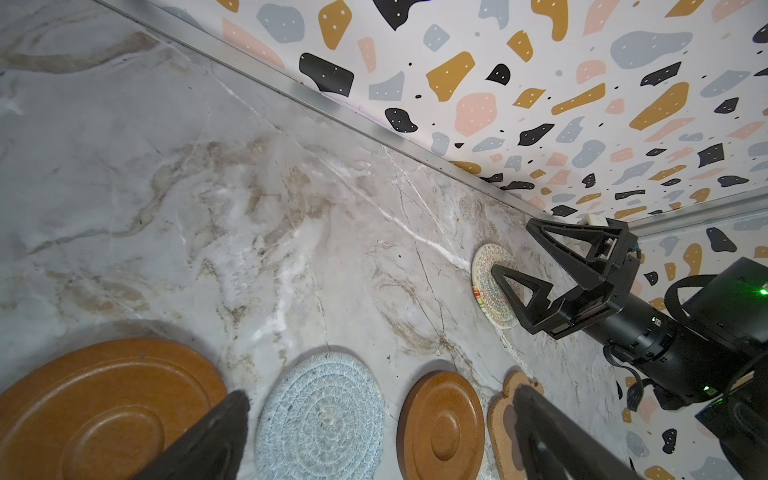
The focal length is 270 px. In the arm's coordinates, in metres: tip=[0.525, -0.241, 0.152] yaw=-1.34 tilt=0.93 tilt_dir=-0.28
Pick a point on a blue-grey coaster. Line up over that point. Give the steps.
Blue-grey coaster: at (321, 424)
Spot straight below the gripper: (277, 375)
Error right in the picture ≈ 0.034 m
Error up in the picture ≈ -0.034 m
Picture right, in the arm's axes = (cos(yaw), sin(yaw)) = (cos(-1.34), sin(-1.34)) = (0.229, -0.973)
Picture up, in the arm's axes = (-sin(yaw), cos(yaw)) = (0.973, 0.229)
Move = error right × picture right + error up × picture up = 0.034 × (0.229, -0.973) + (-0.034) × (0.973, 0.229) = (-0.025, -0.041) m
New position = tip + move = (0.525, -0.241) + (-0.025, -0.041) = (0.500, -0.282) m
Distance to move = √((-0.025)² + (-0.041)²) = 0.048 m
Lined up already (within 0.02 m)? 0.048 ≥ 0.02, so no
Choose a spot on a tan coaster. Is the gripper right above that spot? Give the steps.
Tan coaster: at (502, 417)
Spot straight below the gripper: (277, 375)
Error right in the picture ≈ 0.258 m
Error up in the picture ≈ -0.057 m
Picture right, in the arm's axes = (cos(yaw), sin(yaw)) = (cos(-1.34), sin(-1.34)) = (0.229, -0.973)
Picture up, in the arm's axes = (-sin(yaw), cos(yaw)) = (0.973, 0.229)
Move = error right × picture right + error up × picture up = 0.258 × (0.229, -0.973) + (-0.057) × (0.973, 0.229) = (0.004, -0.264) m
New position = tip + move = (0.525, -0.241) + (0.004, -0.264) = (0.529, -0.505) m
Distance to move = √(0.004² + (-0.264)²) = 0.264 m
Lined up (within 0.02 m)? 0.264 ≥ 0.02, so no
